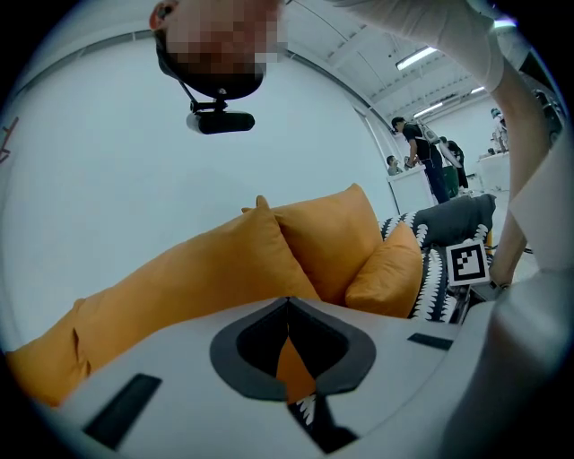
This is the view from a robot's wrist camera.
1. Which one is more in the foreground, the spot at pixel x=384, y=201 or the spot at pixel x=401, y=272? Use a full sentence.
Of the spot at pixel x=384, y=201 and the spot at pixel x=401, y=272, the one in front from the camera's view is the spot at pixel x=401, y=272.
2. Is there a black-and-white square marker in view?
Yes, on the right side.
3. Depth check: is the orange cushions at x=323, y=238 in front of the spot at pixel x=278, y=185 from the camera's point of view? Return a boolean.
True
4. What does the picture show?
A wide-angle gripper view shows orange cushions against a pale wall, with a person leaning in close and other people in the background.
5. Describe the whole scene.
Orange cushions are lined up in front of a plain pale wall, with black-and-white patterned fabric and a dark cushion to the right. A person with a blurred face and a head-mounted device leans in from the top, and a dark gripper is at the bottom. Several people are in the bright room in the background, under strip lights.
6. Depth order question: does the spot at pixel x=404, y=211 come after the spot at pixel x=175, y=220 going away from the camera? Return a boolean.
True
